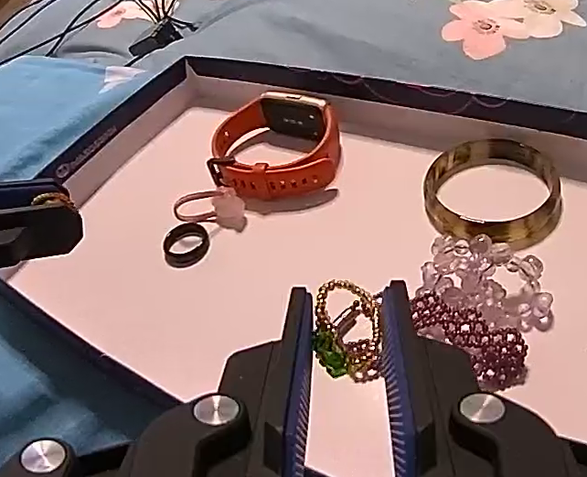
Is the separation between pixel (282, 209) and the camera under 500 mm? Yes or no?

Yes.

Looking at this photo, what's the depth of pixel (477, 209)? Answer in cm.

Close to 23.5 cm.

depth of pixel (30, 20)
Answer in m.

0.892 m from the camera.

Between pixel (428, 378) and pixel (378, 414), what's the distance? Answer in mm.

I get 98 mm.

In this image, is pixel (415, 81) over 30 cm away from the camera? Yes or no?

Yes.

